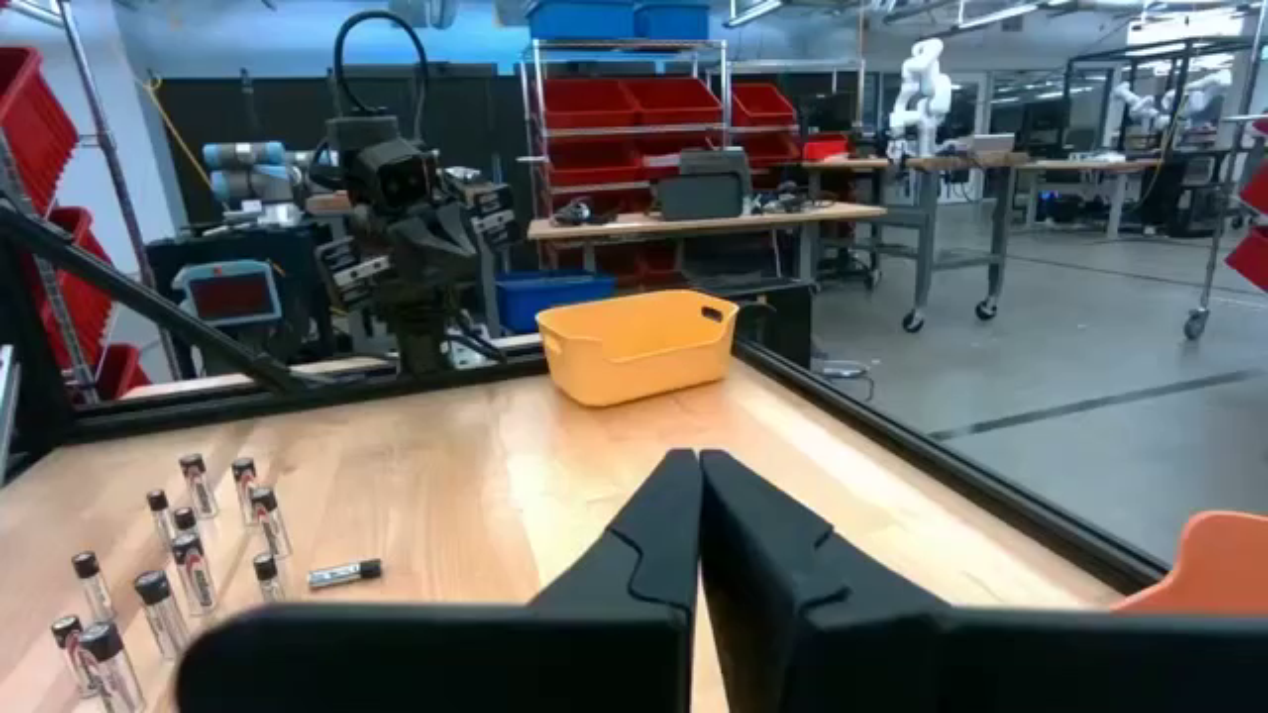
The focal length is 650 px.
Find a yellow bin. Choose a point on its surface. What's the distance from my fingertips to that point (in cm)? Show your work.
Where the fingertips would meet: pixel (700, 471), depth ≈ 10.9 cm
Yellow bin: pixel (627, 367), depth ≈ 63.8 cm
Ahead = object depth − fingertip depth = 63.8 − 10.9 = 52.9 cm
Right of the fingertips ≈ -2.1 cm
Down from the fingertips ≈ -1.3 cm
Straight-line distance = √(ahead² + right² + down²) = √(52.9² + (-2.1)² + (-1.3)²) = 53.0 cm
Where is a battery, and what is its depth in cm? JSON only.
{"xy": [187, 547], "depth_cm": 36.4}
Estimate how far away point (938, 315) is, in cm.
391.7
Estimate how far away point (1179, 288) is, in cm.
418.5
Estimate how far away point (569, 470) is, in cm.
52.6
